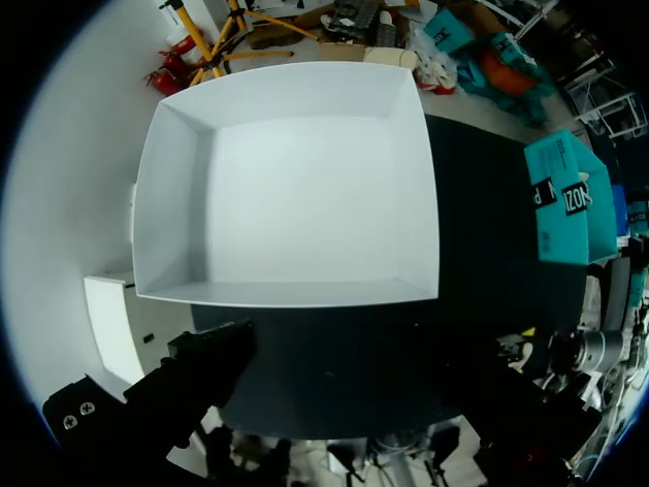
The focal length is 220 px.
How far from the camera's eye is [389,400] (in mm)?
337

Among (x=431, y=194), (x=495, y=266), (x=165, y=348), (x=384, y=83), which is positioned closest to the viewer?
(x=431, y=194)

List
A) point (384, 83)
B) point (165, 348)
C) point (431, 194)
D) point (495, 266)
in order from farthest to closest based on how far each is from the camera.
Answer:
point (165, 348), point (495, 266), point (384, 83), point (431, 194)

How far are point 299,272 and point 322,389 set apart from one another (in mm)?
227

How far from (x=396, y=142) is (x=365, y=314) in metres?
0.282

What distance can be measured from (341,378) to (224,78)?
51.3 cm

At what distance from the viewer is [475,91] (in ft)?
3.379

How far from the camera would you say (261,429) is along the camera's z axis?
34.3cm

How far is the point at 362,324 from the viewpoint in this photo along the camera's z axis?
34.0cm

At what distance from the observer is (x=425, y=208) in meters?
0.223

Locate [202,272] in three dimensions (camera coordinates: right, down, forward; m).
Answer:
(-0.220, 0.052, 0.348)

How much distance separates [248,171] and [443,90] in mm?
1468

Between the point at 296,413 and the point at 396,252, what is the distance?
0.373 metres

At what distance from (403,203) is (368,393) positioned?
348mm

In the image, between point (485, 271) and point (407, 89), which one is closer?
point (407, 89)

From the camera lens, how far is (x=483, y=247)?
33.7cm

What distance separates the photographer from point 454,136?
34.2 cm

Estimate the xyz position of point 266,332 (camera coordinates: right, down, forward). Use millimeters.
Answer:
(-100, 152, 343)

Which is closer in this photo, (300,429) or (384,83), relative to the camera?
(384,83)

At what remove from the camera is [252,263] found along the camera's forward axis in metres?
0.346

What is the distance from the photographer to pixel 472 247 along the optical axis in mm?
338

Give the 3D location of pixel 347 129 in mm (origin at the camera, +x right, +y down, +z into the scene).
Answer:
(38, -199, 343)
